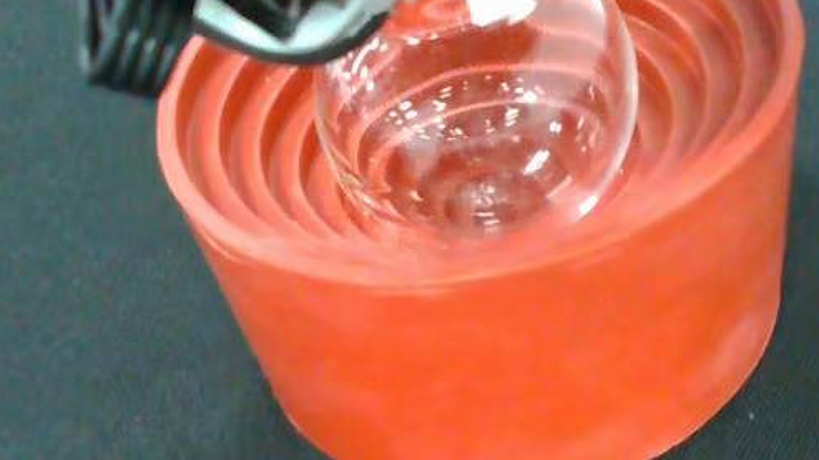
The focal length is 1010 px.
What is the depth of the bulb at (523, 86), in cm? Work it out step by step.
Actual span ≈ 4.8 cm
Opposite edges: (316, 86), (637, 86)
Span in the image = 637 - 316 = 321 px
Depth = focal length * actual span / span in the image = 1010 * 4.8 / 321 = 15.1 cm
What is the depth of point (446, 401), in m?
0.138
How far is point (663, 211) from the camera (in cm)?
12.2
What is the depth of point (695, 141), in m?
0.146
